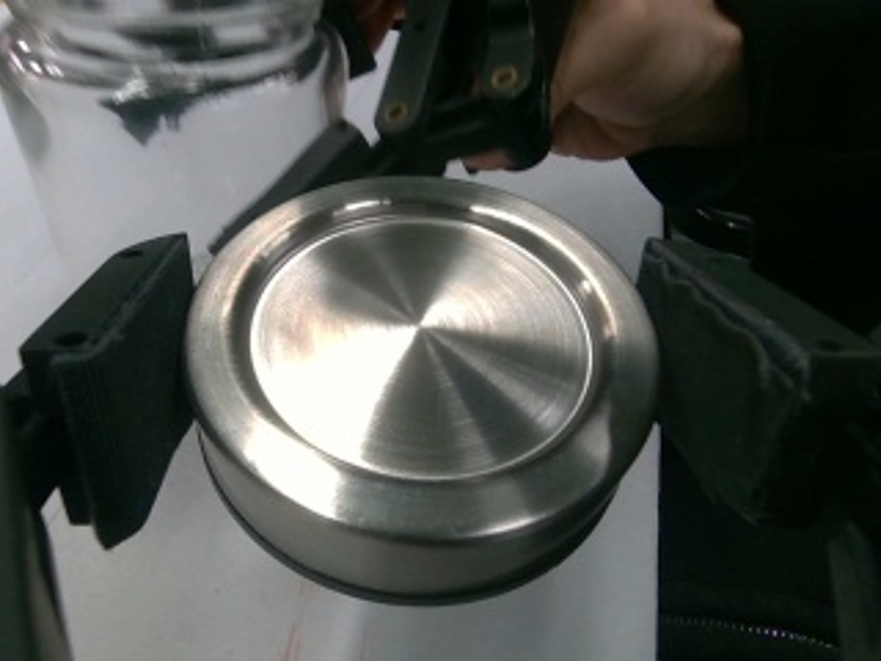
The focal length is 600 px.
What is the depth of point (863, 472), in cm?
6.9
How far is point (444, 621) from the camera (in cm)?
18.9
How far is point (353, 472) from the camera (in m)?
0.078
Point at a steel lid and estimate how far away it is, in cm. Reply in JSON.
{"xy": [419, 400], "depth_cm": 8.6}
